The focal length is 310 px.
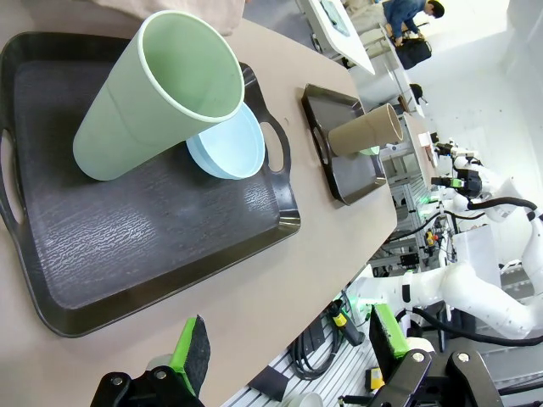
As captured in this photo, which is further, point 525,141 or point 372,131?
point 525,141

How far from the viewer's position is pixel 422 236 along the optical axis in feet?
7.194

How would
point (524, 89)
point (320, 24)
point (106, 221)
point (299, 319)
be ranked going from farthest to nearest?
1. point (524, 89)
2. point (320, 24)
3. point (299, 319)
4. point (106, 221)

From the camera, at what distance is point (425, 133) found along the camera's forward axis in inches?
94.44

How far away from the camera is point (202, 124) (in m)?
0.178

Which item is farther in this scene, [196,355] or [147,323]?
[147,323]

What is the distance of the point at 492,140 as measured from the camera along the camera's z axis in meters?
4.483

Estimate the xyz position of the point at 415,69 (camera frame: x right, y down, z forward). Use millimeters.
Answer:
(2177, -2094, 3955)

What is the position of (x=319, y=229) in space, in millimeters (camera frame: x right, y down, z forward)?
(93, 40, 583)

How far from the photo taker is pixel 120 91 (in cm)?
16.5

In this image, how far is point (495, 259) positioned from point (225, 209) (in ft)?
8.230

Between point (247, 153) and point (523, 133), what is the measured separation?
5966mm

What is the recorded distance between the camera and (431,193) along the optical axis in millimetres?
2619

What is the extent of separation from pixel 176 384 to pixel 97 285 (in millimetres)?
205

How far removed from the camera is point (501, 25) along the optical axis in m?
2.689

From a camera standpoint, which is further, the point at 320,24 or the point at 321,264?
the point at 320,24

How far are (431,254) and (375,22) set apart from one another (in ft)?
9.432

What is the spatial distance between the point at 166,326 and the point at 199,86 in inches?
9.33

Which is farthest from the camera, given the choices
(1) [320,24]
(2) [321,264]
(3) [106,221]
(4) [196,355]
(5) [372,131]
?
(1) [320,24]

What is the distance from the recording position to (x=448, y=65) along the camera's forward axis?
3824 mm

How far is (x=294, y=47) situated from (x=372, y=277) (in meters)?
0.812

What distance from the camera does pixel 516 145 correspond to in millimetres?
4197

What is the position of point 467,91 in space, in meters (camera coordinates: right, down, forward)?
(3.559, -2.123, 4.501)
